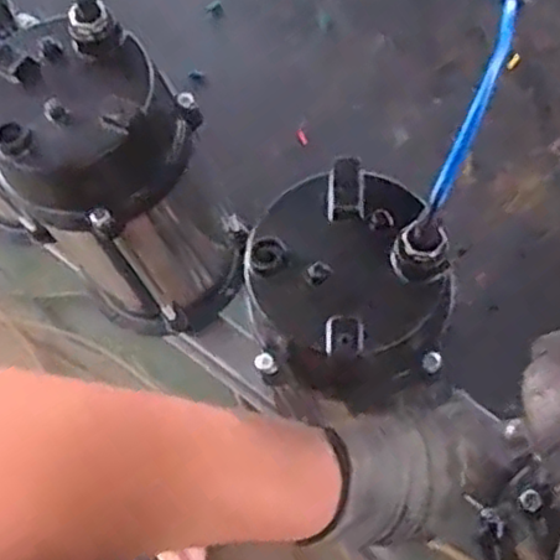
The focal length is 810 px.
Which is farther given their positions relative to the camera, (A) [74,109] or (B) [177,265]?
(B) [177,265]

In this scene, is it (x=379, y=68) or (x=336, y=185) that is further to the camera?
(x=379, y=68)

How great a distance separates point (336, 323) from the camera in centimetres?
42.0

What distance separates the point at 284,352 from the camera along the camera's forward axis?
47.0cm

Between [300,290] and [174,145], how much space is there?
0.147 m

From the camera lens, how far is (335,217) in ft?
1.474

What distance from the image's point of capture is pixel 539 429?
0.244 metres

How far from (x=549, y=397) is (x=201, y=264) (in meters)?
0.485

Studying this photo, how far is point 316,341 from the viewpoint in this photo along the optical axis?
0.434m

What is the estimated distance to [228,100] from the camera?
31.17 inches

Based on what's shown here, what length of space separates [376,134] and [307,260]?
376 millimetres

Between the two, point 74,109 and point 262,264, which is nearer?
point 262,264

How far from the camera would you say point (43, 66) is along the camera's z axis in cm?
50.8

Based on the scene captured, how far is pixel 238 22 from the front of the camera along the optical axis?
0.808 meters

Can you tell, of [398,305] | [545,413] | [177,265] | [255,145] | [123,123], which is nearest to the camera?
[545,413]

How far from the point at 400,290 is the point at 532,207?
32.6cm

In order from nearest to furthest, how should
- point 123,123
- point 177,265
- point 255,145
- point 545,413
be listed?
point 545,413 < point 123,123 < point 177,265 < point 255,145

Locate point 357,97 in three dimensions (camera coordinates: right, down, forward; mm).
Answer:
(76, -180, 792)

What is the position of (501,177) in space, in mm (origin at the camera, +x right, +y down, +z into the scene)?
(201, -93, 723)

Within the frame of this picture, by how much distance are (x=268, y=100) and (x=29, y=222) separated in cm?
24.8

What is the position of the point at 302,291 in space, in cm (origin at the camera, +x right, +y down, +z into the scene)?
(1.3, 0.6, 44.1)

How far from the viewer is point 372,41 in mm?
805

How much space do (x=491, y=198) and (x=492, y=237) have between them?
37mm
